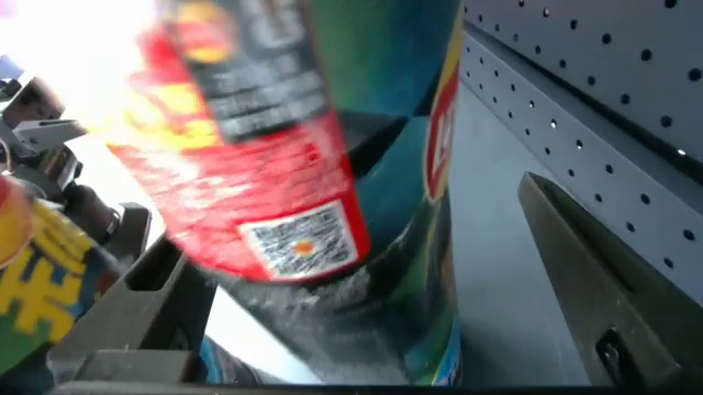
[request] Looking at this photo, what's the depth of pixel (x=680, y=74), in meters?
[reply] 0.173 m, roughly.
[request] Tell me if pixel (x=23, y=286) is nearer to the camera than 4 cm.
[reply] No
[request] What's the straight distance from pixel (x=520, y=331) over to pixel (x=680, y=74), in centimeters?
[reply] 15.1 cm
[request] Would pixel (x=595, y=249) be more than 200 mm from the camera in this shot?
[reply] No
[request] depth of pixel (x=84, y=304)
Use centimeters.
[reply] About 10.8 cm from the camera.
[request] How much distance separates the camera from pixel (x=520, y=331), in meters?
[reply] That's 0.195 m.
